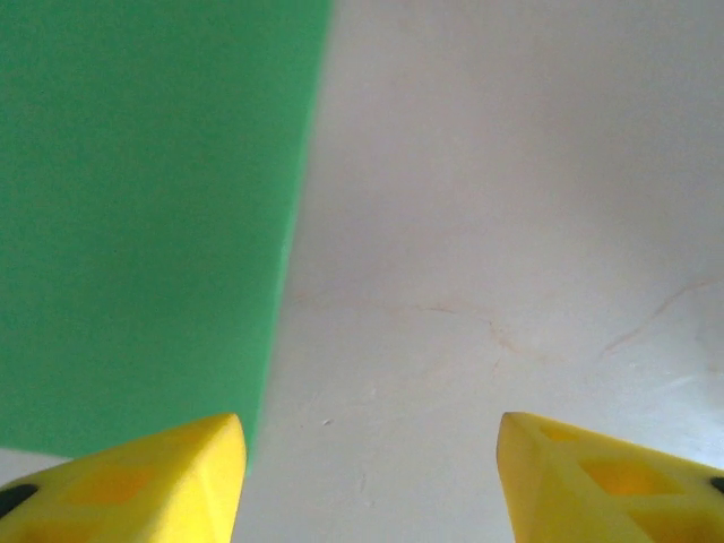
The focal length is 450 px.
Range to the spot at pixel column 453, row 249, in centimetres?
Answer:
I'd estimate 14.0 centimetres.
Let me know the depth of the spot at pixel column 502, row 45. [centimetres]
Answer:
That's 12.8 centimetres.
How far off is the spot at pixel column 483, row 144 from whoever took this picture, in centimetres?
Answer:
It's roughly 13.4 centimetres from the lens.
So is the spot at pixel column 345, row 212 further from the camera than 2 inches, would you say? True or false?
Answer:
True
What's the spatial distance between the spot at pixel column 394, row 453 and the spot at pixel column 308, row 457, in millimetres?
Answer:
Close to 30 millimetres.
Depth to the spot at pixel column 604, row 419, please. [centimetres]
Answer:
16.2 centimetres.
